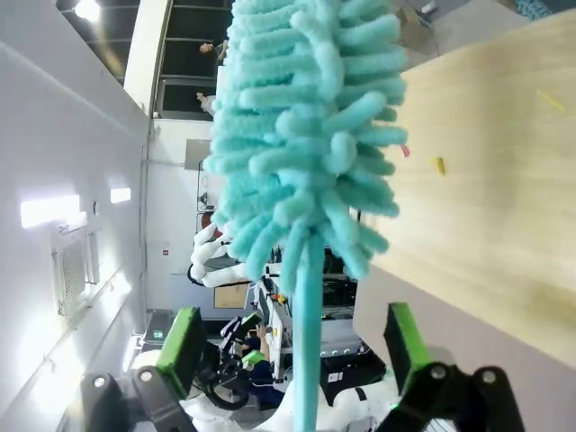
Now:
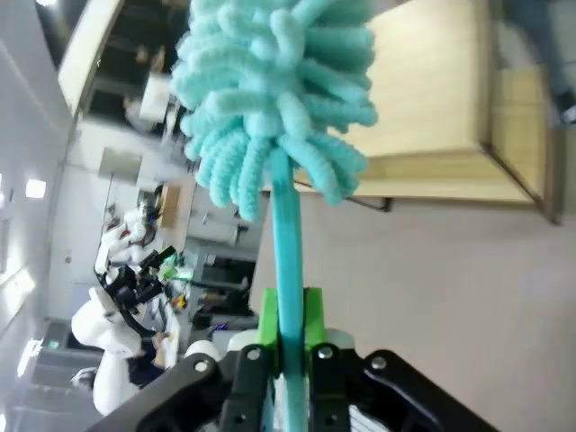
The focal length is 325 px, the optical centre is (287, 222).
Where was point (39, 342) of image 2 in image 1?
[142, 336]
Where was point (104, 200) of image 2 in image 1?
[195, 189]
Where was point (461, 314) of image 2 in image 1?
out of view
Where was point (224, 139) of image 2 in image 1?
moved
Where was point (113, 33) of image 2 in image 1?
[171, 28]
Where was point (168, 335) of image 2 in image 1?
[271, 330]
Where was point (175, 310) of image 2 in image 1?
[277, 304]
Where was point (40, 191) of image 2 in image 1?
[126, 196]
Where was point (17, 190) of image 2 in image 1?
[101, 200]
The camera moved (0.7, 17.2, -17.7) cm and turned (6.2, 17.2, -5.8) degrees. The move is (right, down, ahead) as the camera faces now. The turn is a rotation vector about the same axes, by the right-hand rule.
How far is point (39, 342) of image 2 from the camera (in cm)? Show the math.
Same point in image 1: (142, 336)
Lens distortion: too large to triangulate
Estimated depth ≈ 416.2 cm
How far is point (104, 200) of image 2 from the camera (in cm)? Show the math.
Same point in image 1: (195, 189)
Lens distortion: too large to triangulate
Estimated depth ≈ 528.3 cm
